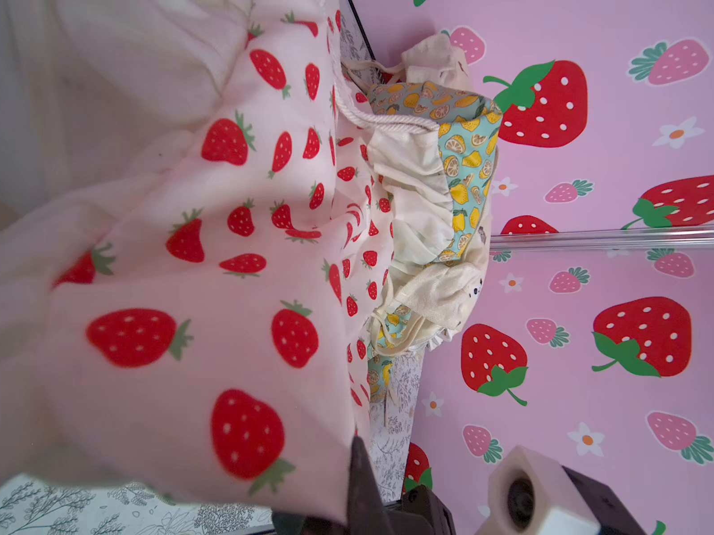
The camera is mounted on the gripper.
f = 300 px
the spot at (486,386) distance from viewpoint - 78.1 centimetres
the spot at (307,484) distance from lens - 7.1 centimetres
viewer distance to the spot at (550,74) - 54.4 centimetres
viewer distance to the spot at (515,362) - 77.6 centimetres
closest to lens, the spot at (67,508) or the spot at (429,63) - the spot at (67,508)
spatial distance the spot at (307,484) to the spot at (448,216) - 29.0 centimetres
the spot at (448,216) depth value - 32.1 centimetres
